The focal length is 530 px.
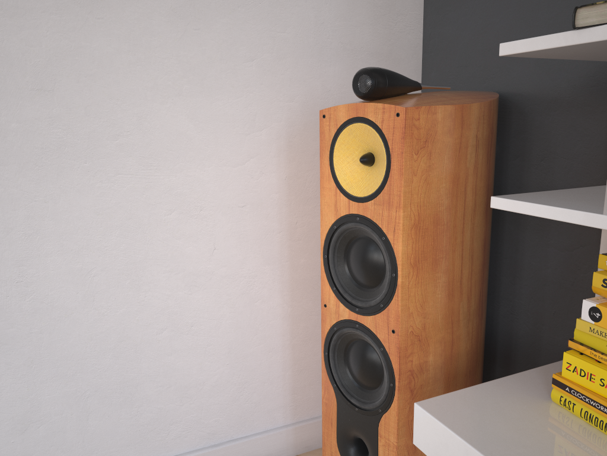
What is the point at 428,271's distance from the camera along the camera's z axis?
1.06 m

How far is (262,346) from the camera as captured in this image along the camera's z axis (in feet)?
4.86

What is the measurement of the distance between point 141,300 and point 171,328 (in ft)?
0.36

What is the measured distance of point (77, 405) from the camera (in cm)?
129

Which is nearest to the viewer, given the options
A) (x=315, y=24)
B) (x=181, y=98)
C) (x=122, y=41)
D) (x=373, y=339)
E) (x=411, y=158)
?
(x=411, y=158)

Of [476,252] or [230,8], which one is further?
[230,8]

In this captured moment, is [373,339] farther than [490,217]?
No

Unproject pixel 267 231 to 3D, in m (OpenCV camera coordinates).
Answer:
(-0.10, 0.01, 1.43)

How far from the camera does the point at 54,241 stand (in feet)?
3.96

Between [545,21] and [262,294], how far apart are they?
952 mm

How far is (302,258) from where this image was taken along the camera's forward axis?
1484 mm

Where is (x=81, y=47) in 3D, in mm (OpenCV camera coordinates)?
(-490, -398, 1159)

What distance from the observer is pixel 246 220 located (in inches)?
54.9

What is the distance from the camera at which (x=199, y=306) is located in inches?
54.4

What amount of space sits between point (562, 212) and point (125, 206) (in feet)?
3.09

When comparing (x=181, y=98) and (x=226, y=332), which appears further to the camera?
(x=226, y=332)

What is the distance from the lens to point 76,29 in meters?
1.15

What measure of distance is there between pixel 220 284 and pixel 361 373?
451mm

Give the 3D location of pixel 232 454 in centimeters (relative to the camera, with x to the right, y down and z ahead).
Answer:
(-20, 64, 148)

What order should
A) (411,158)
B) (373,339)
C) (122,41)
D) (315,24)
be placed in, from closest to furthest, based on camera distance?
1. (411,158)
2. (373,339)
3. (122,41)
4. (315,24)

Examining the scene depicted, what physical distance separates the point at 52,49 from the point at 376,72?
0.70 meters

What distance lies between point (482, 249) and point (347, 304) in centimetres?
33

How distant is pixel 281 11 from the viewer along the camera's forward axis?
1.33 metres
